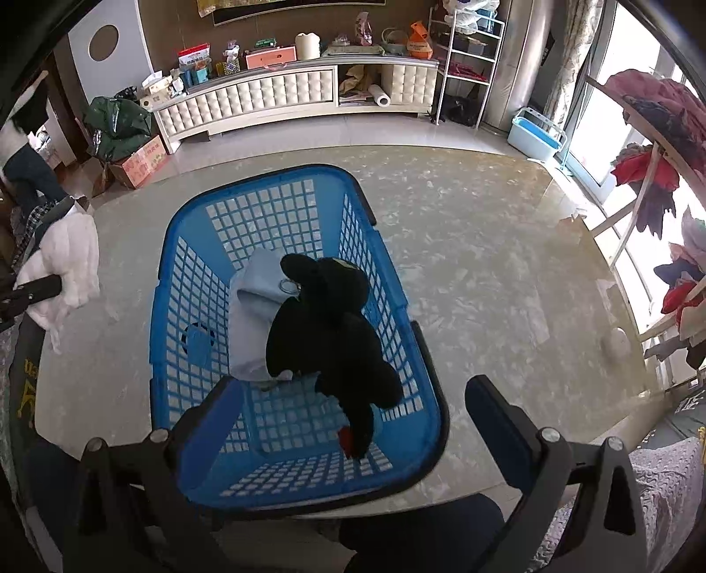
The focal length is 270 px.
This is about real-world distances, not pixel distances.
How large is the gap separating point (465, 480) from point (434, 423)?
0.162 metres

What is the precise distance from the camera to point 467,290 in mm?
323

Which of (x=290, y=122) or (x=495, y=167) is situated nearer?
(x=495, y=167)

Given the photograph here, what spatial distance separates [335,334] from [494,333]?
0.211 metres

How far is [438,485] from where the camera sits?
0.216 m

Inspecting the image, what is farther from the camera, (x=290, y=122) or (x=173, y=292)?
(x=290, y=122)

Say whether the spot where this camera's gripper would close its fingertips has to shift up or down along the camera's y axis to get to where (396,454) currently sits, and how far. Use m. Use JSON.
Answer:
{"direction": "down", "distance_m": 0.059}

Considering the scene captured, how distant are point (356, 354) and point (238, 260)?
0.636ft

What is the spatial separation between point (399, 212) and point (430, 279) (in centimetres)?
12.3

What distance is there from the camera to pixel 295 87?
1131mm

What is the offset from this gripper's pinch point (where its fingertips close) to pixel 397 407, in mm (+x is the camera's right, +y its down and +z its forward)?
(29, 40, 52)

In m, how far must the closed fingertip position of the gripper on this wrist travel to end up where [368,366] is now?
0.056

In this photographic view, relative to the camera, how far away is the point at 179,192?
42.4 cm

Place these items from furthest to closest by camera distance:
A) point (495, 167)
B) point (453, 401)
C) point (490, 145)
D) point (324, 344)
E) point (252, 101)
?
point (490, 145)
point (252, 101)
point (495, 167)
point (453, 401)
point (324, 344)

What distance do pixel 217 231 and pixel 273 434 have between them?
216 mm

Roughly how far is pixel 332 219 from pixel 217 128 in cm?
159.9

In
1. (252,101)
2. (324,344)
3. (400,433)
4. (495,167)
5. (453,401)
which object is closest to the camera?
(400,433)

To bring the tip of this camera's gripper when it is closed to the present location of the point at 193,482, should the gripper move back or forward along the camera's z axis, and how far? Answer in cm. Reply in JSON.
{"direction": "back", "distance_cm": 7.3}

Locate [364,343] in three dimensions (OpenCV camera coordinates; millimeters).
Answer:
(6, 29, 179)

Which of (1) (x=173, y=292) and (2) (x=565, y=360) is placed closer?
(1) (x=173, y=292)

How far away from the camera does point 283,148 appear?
1202 mm

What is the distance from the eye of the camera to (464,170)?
450 mm

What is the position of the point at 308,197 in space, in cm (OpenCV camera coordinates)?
(-4.7, -10.3, 25.5)

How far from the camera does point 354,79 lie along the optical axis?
1264 mm

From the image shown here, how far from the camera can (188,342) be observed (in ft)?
0.635

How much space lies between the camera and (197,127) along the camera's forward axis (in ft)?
3.916

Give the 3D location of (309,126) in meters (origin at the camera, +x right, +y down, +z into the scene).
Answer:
(-0.262, -1.006, 1.316)
